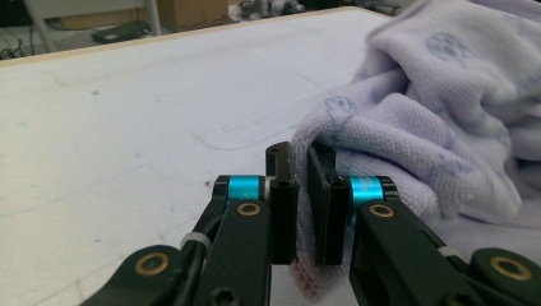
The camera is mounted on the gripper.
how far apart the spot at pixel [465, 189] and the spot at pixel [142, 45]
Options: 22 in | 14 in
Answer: 14 in
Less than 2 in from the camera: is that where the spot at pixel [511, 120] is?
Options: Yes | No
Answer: No
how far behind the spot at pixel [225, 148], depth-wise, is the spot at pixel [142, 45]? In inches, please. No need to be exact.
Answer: 5 in
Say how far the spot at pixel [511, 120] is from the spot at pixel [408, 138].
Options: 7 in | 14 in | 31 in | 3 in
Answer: 3 in
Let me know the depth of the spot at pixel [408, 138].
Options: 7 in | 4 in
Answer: 4 in
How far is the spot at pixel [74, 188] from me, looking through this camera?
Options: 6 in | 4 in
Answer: 6 in
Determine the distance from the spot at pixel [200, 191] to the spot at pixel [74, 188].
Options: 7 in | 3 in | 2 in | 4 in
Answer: 3 in
